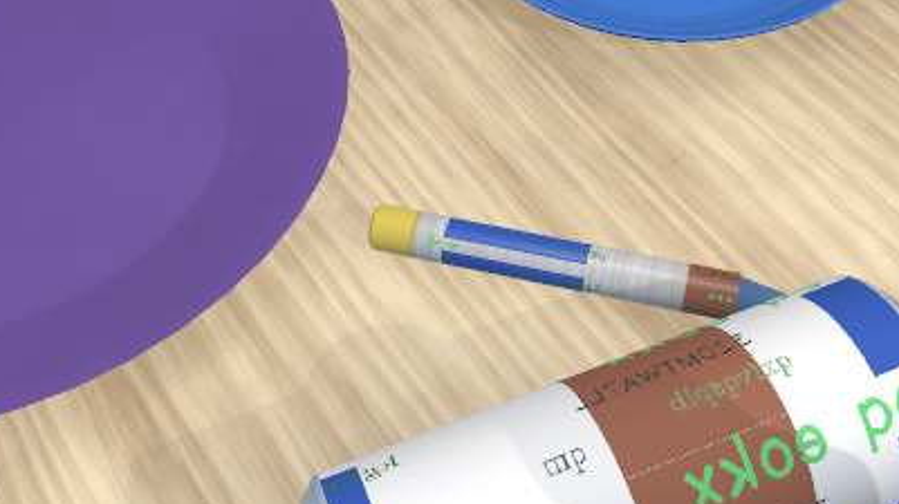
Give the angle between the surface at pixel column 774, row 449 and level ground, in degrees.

30

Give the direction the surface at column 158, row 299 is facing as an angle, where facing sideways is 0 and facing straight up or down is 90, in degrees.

68

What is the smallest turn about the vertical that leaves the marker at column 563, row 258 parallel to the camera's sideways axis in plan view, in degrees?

16

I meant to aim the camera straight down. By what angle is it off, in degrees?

37

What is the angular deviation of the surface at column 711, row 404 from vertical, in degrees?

88

